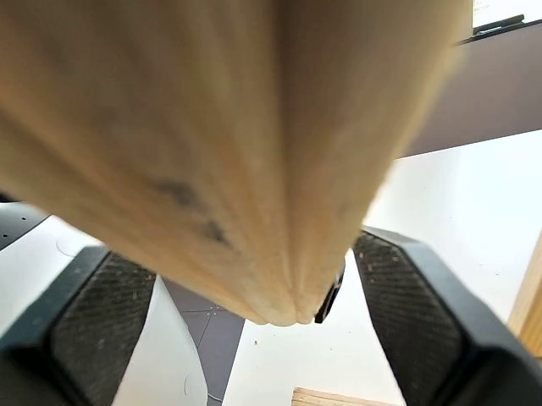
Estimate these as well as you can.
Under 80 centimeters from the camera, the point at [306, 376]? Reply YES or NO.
YES.
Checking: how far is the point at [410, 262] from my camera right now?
6.2 centimeters.
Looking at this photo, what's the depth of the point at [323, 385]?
32.9 centimeters.
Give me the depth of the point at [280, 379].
34.8 centimeters.
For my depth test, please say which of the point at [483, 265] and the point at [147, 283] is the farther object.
The point at [483, 265].
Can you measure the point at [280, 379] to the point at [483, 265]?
34.9 centimeters.
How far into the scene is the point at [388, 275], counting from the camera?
7.0 centimeters.
